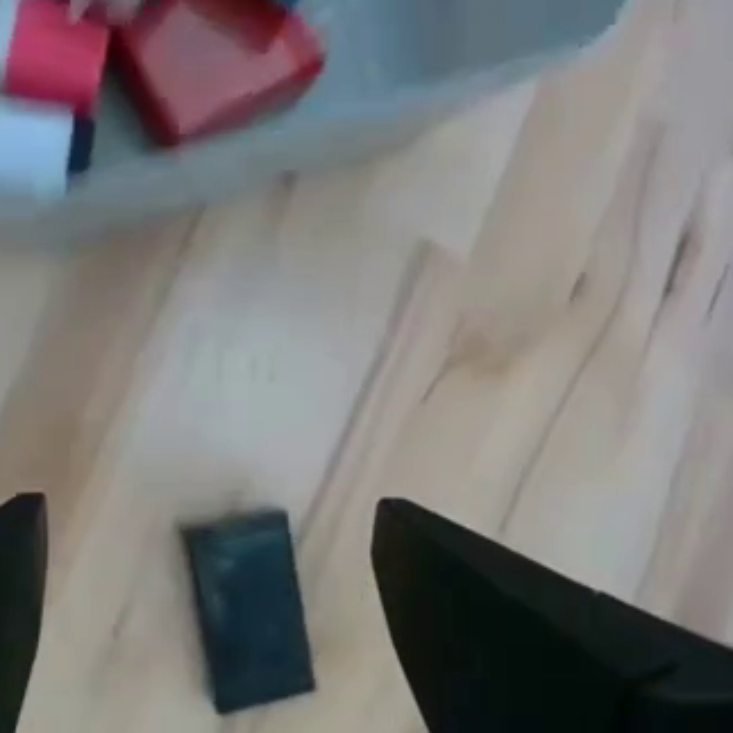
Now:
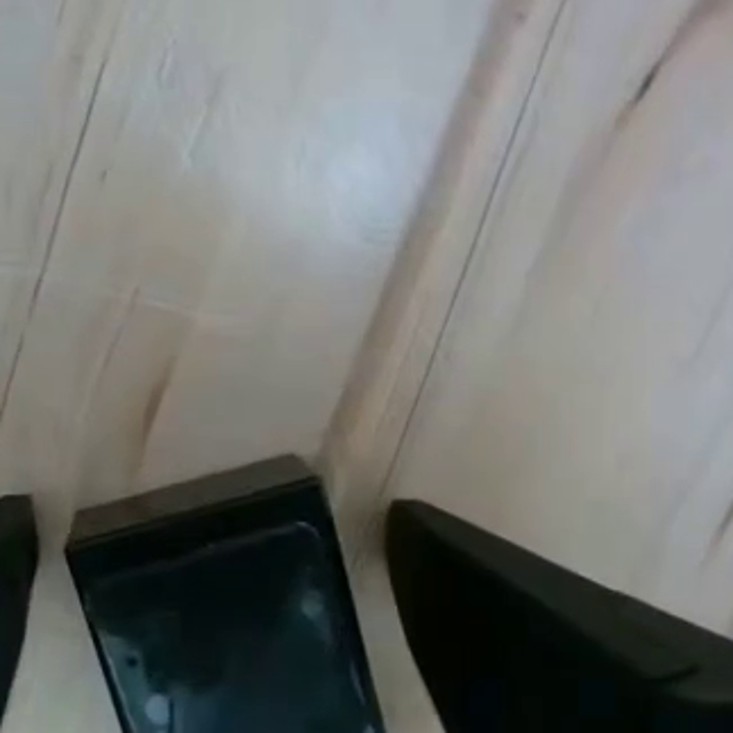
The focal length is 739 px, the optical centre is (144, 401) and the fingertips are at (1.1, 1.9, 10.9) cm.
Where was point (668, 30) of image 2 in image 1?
[437, 370]
